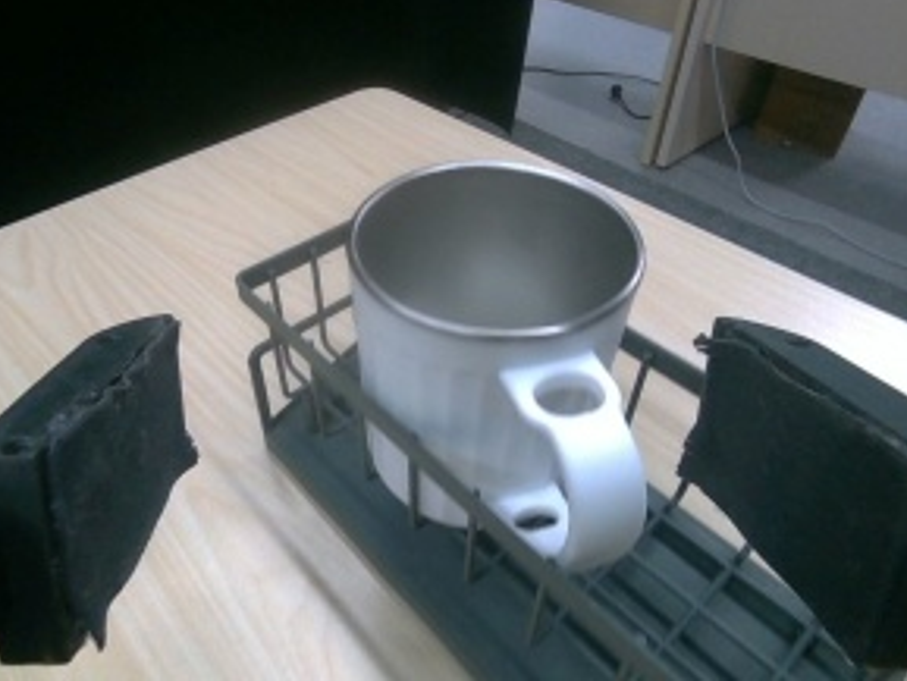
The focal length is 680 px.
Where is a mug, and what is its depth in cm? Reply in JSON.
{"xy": [494, 246], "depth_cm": 24.7}
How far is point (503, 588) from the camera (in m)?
0.252
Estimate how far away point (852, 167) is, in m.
1.737
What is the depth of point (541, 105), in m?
2.045
